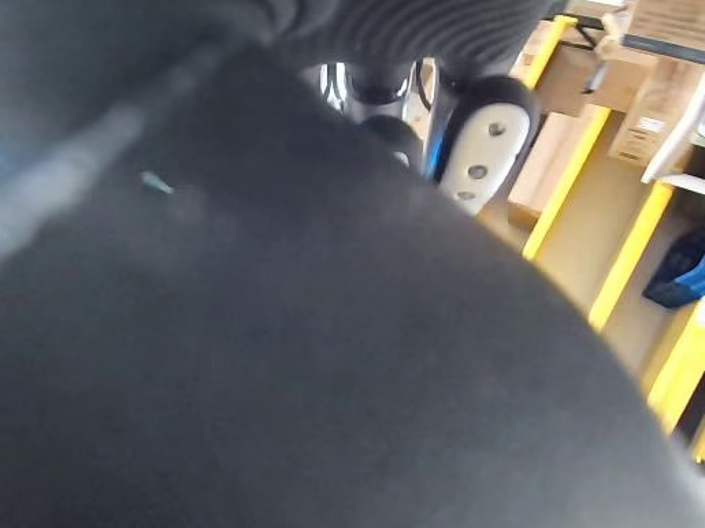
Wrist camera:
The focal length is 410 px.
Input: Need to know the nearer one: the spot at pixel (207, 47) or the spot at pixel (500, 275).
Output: The spot at pixel (207, 47)
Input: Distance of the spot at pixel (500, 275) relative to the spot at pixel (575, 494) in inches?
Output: 1.5 inches
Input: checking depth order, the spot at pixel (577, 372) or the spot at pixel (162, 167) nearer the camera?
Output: The spot at pixel (162, 167)
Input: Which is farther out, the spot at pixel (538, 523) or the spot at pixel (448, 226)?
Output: The spot at pixel (448, 226)
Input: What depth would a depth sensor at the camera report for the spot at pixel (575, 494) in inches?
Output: 2.6 inches
